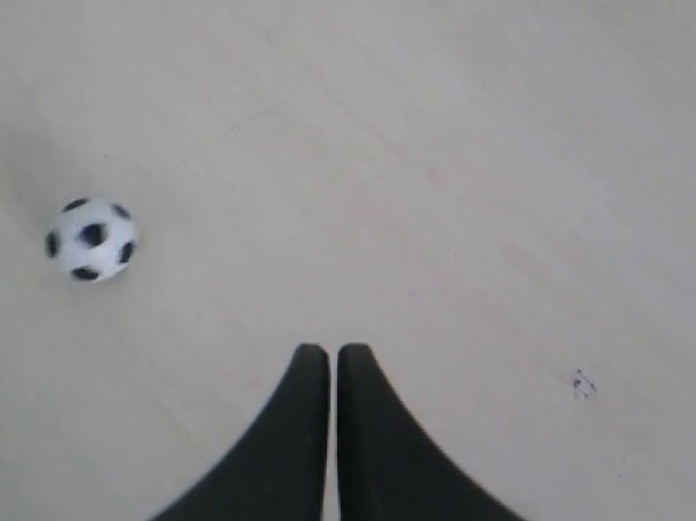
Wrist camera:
1. how far away is the spot at pixel x=423, y=158 from the spot at pixel x=664, y=40
Report lengths in inches.
6
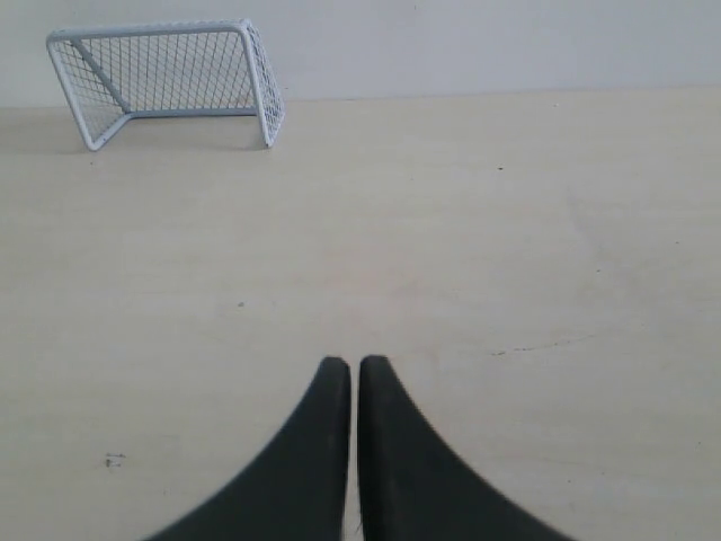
2. how far away is the spot at pixel x=317, y=147 from the spot at pixel x=118, y=96
Report lengths in inches.
10
